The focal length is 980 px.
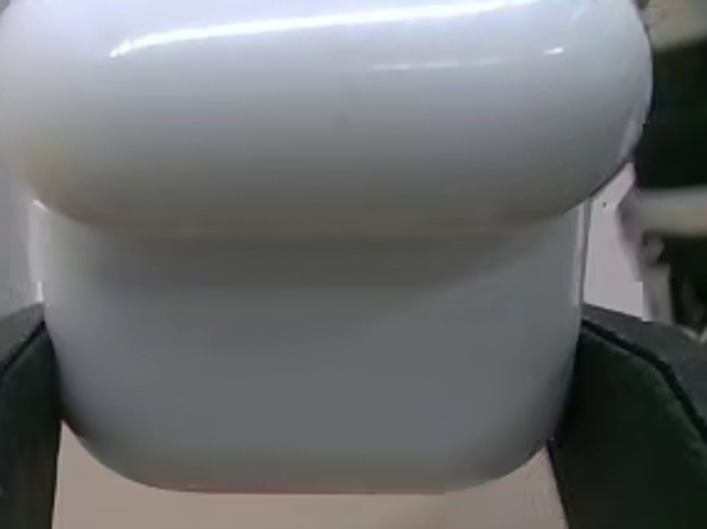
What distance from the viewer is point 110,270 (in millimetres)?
81

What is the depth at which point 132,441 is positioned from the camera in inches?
3.44

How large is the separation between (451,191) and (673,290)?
0.24 m

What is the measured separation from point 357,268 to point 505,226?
1.3cm

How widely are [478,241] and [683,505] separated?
25mm

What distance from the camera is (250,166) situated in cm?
7.2

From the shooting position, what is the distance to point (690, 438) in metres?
0.07

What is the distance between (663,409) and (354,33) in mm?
36

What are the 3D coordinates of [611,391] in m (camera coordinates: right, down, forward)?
(0.021, 0.011, 0.085)

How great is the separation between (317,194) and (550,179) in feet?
0.06

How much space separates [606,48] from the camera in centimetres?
7.4

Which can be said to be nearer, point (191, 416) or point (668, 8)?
point (191, 416)

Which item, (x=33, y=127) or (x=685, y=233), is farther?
(x=685, y=233)

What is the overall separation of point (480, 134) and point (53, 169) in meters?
0.03

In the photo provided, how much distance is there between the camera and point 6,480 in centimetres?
7.0

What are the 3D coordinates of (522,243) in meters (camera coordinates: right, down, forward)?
(0.013, -0.002, 0.082)

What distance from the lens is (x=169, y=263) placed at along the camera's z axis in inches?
3.21

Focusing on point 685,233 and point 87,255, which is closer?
point 87,255

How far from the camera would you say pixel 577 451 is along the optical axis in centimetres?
9.1

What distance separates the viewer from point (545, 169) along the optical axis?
0.07 metres

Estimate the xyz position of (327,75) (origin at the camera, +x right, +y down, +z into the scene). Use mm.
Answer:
(-2, -14, 71)
